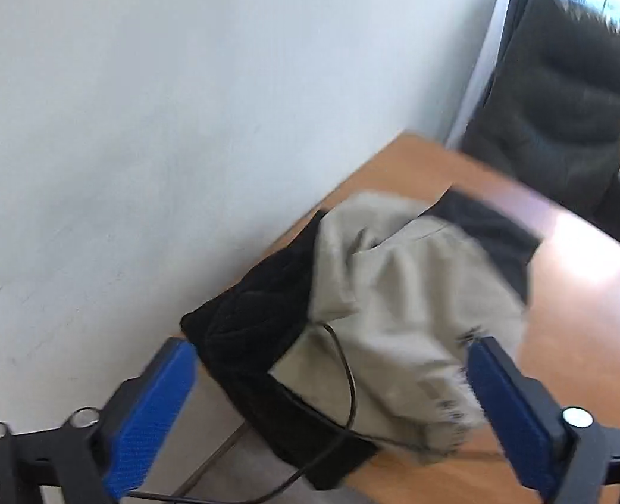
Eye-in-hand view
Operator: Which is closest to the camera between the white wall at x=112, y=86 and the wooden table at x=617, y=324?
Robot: white wall
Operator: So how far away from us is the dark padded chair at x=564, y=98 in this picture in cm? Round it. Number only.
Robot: 95
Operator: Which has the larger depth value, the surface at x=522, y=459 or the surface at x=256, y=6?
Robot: surface at x=256, y=6
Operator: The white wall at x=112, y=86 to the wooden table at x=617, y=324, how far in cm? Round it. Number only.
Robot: 81
